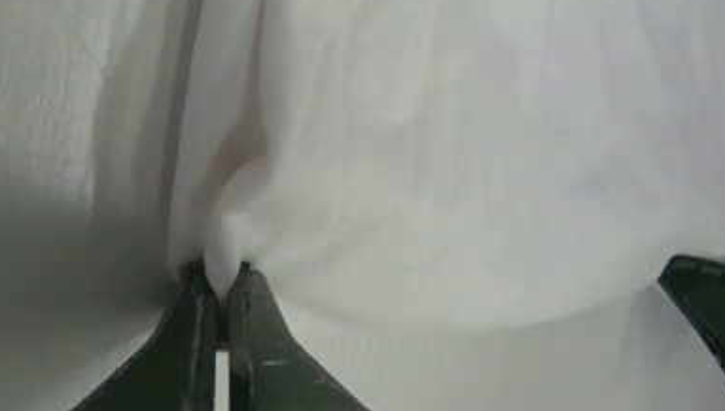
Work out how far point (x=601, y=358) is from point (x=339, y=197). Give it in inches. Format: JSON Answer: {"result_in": 7.5}
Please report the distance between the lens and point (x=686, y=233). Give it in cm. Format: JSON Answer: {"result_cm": 31.3}
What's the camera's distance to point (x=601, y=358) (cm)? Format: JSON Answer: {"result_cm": 31.6}
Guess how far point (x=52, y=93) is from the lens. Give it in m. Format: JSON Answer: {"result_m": 0.114}
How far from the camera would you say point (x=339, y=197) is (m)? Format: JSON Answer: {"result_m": 0.159}
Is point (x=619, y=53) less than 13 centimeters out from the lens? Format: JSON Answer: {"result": false}
